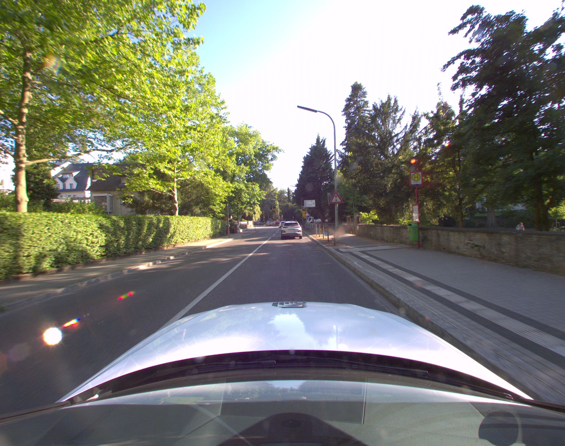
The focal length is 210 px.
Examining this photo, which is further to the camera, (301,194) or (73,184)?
(73,184)

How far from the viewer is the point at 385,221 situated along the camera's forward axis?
1585cm

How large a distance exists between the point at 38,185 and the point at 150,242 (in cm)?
1753

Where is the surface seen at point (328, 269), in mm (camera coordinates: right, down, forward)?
(1329, 1474, 6625)

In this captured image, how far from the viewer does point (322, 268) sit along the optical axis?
678 cm

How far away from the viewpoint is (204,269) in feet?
22.9

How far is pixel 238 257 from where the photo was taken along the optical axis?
29.5ft

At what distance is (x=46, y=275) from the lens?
6539 mm

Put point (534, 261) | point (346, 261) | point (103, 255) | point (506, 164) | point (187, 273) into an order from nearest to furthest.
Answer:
point (534, 261) < point (187, 273) < point (346, 261) < point (506, 164) < point (103, 255)

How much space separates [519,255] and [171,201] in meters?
22.2

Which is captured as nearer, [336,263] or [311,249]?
[336,263]

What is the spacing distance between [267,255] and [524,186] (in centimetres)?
986

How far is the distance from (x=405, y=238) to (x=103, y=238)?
13106mm

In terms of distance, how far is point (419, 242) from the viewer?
28.7ft

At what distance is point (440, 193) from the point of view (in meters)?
11.5

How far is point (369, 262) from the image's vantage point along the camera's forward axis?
6.55 m

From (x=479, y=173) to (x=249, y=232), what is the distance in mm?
26783

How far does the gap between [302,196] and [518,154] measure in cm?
3471

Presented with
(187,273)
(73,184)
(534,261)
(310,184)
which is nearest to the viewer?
(534,261)

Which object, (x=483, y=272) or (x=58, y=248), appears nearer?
(x=483, y=272)

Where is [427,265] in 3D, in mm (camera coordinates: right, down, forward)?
(3810, 1168, 5728)

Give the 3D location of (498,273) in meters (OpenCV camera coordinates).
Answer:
(4.62, 1.11, 4.60)

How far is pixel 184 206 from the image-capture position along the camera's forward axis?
21.8 m
